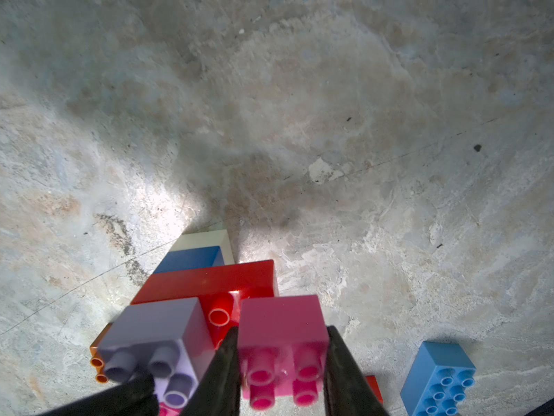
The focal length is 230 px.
> Length of the straight line joining the red oblong brick @ <206, 280> and the lilac brick @ <156, 323>?
A: 72 millimetres B: 42 millimetres C: 25 millimetres D: 124 millimetres
C
> the depth at the pink square brick @ <282, 316>?
A: 35 millimetres B: 54 millimetres C: 84 millimetres D: 130 millimetres
C
> For this image, determine the depth of the spot at pixel <77, 189>.
A: 239 millimetres B: 142 millimetres
B
